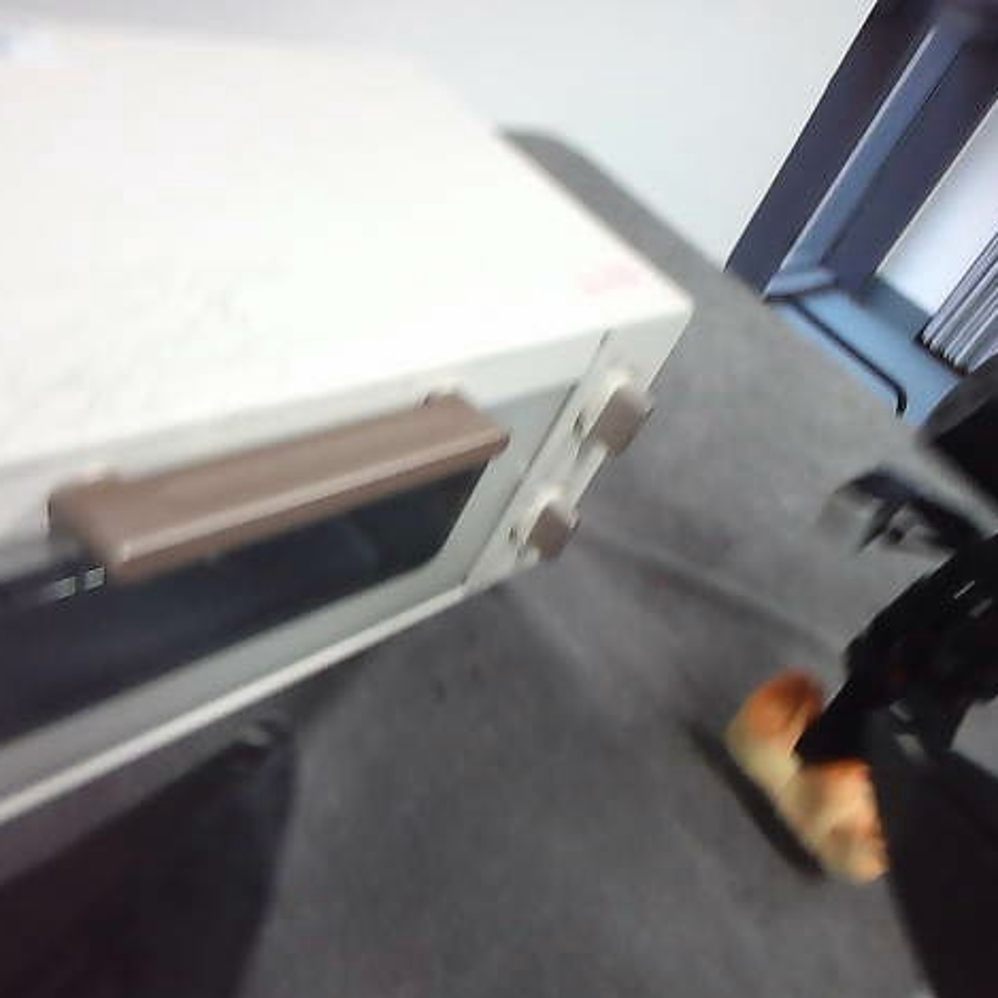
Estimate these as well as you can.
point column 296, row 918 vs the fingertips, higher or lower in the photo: lower
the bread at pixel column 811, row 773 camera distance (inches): 18.5
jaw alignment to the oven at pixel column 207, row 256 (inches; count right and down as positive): [-4.5, -1.6]
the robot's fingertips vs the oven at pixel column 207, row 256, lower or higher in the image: lower
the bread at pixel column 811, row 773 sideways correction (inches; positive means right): +4.4
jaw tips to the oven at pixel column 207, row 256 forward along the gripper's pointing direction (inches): 7.6
